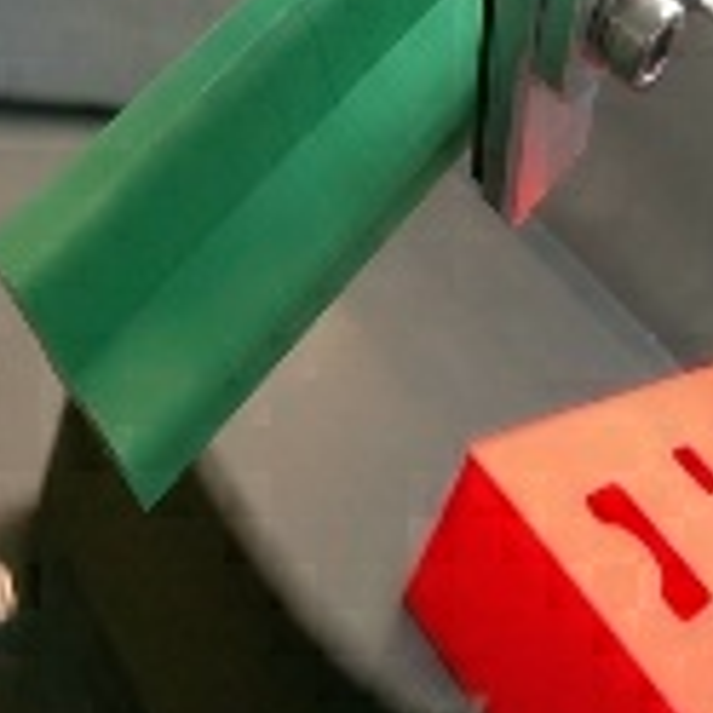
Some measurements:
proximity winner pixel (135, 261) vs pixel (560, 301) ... pixel (135, 261)
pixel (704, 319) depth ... 0.546 meters
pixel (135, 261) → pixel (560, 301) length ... 0.442 meters
